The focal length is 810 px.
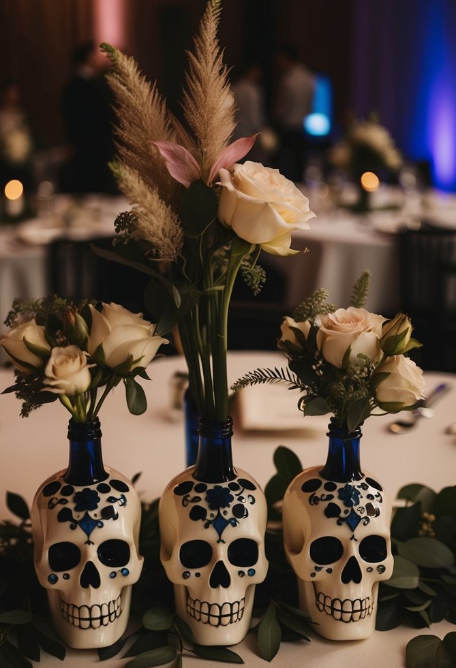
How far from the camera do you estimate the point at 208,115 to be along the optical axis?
0.83m

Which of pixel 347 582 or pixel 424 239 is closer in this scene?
pixel 347 582

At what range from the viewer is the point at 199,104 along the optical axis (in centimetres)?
83

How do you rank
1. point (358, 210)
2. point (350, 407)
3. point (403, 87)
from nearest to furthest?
point (350, 407), point (358, 210), point (403, 87)

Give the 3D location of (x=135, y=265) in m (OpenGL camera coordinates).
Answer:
(-0.10, 0.07, -0.87)

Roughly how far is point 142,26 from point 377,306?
27.5 feet

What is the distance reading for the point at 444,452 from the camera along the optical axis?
1.42 m

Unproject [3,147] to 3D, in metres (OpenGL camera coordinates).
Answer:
(-1.43, 1.19, -5.10)

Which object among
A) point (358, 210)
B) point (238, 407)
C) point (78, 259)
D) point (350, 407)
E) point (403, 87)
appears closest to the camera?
point (350, 407)

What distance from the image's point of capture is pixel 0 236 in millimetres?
3836

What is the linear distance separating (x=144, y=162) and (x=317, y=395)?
320 millimetres

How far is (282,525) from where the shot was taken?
1.06 meters

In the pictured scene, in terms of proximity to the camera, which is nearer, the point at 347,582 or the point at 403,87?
the point at 347,582

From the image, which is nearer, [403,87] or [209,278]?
[209,278]

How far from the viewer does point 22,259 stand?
11.3ft

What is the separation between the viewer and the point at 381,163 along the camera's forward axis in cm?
451

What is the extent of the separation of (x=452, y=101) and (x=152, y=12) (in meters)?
4.40

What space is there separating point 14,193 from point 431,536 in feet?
11.4

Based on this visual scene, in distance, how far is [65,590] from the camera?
88 cm

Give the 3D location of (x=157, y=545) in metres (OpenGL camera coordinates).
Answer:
(-0.09, -0.27, -1.02)

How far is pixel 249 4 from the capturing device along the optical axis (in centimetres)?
1077

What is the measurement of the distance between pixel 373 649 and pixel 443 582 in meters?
0.15

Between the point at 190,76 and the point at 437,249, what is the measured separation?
9.99 ft
